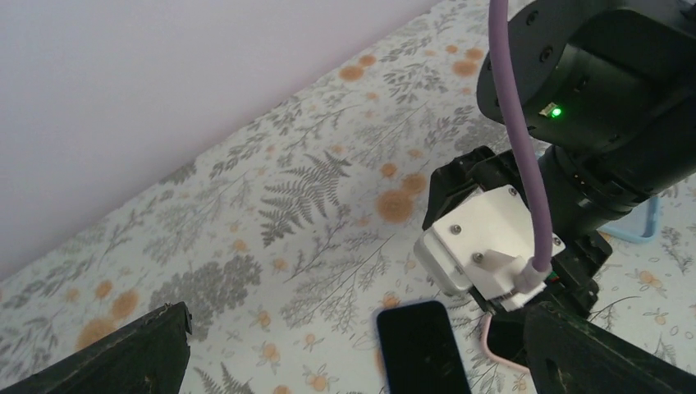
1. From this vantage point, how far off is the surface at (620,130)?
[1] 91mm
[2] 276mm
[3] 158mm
[3]
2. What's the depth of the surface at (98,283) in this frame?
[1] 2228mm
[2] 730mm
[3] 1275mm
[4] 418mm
[4]
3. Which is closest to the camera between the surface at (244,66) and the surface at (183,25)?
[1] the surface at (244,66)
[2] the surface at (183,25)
[2]
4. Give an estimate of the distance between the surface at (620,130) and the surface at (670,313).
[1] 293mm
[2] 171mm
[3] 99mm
[1]
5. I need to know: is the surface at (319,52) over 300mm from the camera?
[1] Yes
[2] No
[1]
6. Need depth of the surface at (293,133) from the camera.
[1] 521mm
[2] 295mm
[1]
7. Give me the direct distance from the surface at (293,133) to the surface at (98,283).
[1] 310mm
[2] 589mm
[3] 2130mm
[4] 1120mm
[1]
